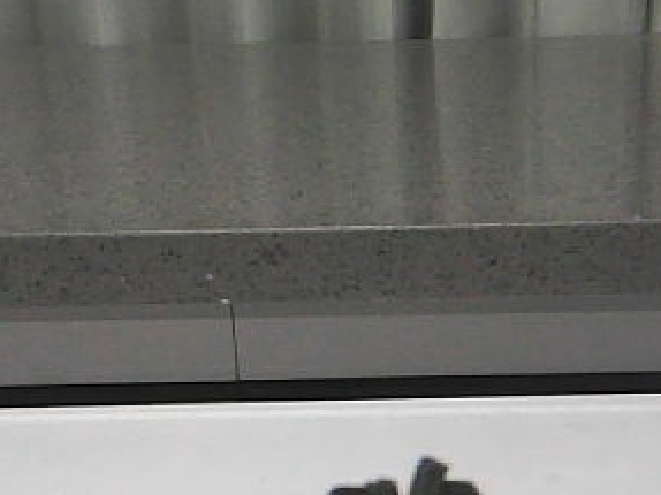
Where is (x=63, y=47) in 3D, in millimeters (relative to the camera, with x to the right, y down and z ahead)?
(-268, -201, 1175)

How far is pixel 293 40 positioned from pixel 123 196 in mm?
585

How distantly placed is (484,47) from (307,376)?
0.56 metres

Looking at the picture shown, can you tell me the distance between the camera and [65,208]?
2.002 ft

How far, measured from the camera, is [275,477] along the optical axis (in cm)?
52.0

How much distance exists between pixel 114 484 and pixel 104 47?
722mm

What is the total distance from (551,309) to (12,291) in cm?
27.4

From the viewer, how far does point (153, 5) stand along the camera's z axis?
3.865ft

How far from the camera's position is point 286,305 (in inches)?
22.97

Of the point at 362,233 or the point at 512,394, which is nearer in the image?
the point at 362,233

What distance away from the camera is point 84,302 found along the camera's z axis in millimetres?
580

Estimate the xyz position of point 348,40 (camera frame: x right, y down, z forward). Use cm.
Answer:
(2.0, -21.3, 117.7)

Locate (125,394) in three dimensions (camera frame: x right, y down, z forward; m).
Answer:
(-0.109, 0.079, 0.610)

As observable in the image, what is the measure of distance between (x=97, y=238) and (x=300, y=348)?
0.384 feet

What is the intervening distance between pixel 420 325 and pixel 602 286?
0.10 metres

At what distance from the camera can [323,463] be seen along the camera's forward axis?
529mm

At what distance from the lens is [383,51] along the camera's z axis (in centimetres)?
106.5

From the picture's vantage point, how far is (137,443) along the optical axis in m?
0.56

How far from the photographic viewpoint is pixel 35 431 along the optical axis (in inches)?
22.64
